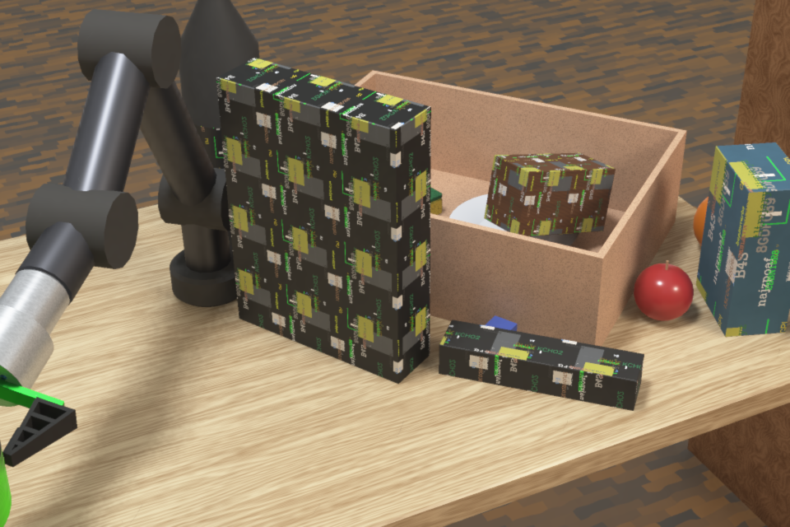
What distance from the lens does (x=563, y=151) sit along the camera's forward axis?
58.34 inches

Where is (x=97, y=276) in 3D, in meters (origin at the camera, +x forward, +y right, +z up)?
(1.383, -0.332, -0.014)

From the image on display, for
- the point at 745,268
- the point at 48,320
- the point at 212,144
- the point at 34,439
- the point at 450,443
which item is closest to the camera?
the point at 34,439

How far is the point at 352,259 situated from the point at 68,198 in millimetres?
283

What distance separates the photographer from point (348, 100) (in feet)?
3.66

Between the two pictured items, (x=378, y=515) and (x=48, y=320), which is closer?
(x=48, y=320)

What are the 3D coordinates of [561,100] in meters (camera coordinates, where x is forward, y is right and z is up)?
(3.518, 0.473, 0.464)

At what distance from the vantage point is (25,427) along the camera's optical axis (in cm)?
89.0

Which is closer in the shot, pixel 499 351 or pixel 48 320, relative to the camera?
pixel 48 320

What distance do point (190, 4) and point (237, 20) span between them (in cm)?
298.3

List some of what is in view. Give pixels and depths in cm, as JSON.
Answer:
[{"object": "box", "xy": [541, 364], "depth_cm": 118.0}]

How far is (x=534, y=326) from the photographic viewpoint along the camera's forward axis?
1.26 meters

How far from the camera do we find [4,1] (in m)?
4.23

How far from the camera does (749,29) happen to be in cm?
394.7

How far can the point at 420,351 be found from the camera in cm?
123.2

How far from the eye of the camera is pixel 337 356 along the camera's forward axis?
4.088 feet

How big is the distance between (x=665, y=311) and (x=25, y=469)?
2.110 feet

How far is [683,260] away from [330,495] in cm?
53.6
